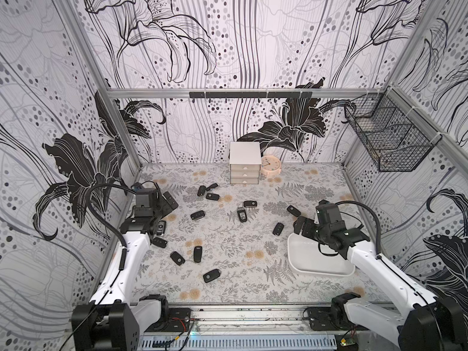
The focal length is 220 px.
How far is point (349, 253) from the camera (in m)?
0.561
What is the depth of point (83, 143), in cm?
81.3
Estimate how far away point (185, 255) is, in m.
0.902
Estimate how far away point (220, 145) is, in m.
1.184
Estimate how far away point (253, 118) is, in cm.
106.6
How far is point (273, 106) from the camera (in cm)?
101.8
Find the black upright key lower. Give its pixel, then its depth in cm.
(197, 250), 90.3 cm
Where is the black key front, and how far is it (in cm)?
(210, 276), 83.5 cm
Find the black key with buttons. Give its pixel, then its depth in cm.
(200, 214), 101.9 cm
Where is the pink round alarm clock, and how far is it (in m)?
(270, 164), 1.195 m
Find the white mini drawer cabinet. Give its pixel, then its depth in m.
(245, 156), 1.069 m
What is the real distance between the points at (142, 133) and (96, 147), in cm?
25.9
